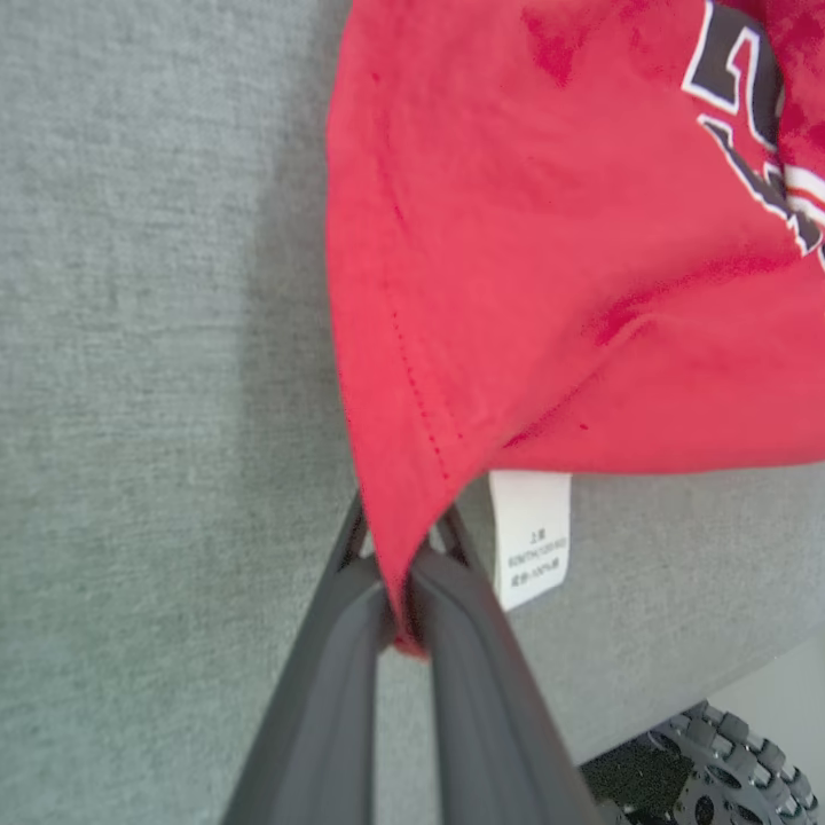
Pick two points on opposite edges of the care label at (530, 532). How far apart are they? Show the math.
Actual size ~ 3.3 cm
Edge pixels: (530, 471), (530, 599)
Size in pixels = 599 - 471 = 128 px
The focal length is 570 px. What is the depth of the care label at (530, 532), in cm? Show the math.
Distance from the camera = focal length * actual size / size in pixels = 570 * 3.3 / 128 = 14.7 cm
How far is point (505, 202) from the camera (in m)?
0.139
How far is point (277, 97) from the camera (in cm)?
11.7
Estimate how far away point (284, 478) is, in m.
0.107
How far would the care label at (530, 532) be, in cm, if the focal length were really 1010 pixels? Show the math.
Distance from the camera = focal length * actual size / size in pixels = 1010 * 3.3 / 128 = 26.0 cm
